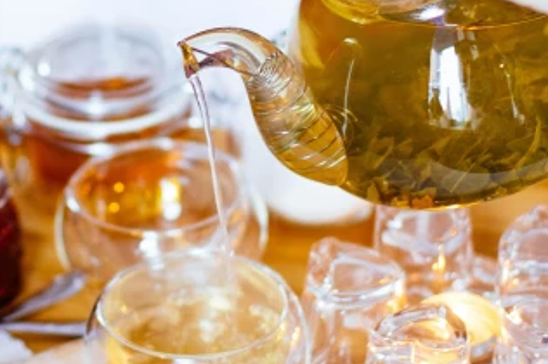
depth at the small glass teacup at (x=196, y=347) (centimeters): 91.3
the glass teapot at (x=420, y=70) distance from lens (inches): 33.4
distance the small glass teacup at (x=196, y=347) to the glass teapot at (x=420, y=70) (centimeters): 15.2
